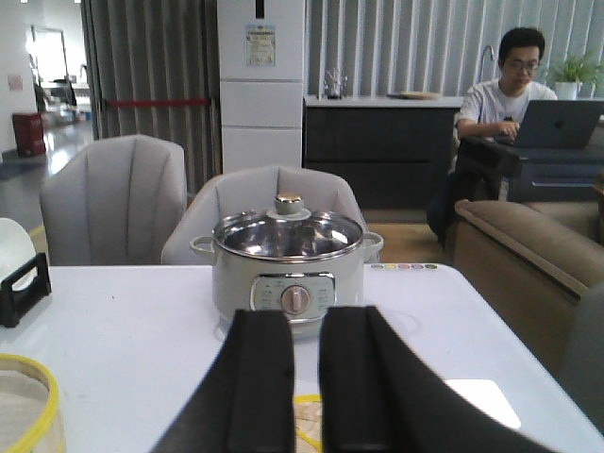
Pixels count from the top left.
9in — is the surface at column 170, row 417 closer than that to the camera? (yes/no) No
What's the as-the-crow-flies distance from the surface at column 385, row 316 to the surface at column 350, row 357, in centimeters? About 70.6cm apart.
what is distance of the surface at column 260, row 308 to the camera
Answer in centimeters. Around 64.5cm.
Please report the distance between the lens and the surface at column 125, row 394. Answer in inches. That's 23.2in.
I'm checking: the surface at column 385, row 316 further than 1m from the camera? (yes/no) No
